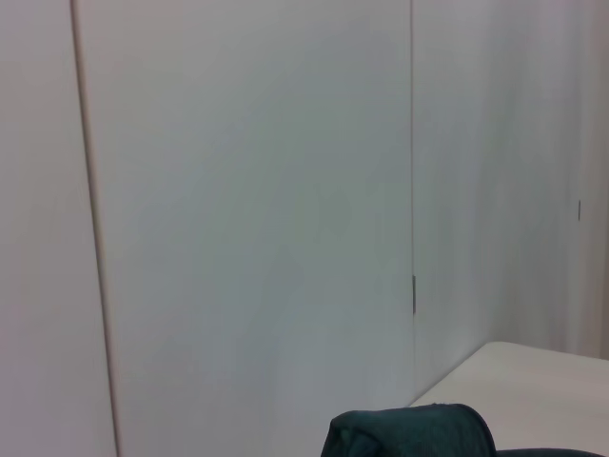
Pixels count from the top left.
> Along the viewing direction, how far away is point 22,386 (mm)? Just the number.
290
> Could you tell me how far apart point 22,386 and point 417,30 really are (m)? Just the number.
0.484
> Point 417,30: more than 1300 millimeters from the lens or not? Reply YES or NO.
NO
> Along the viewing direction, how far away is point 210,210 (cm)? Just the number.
38.2
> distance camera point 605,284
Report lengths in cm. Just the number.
151.2
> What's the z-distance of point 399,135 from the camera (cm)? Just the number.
57.7
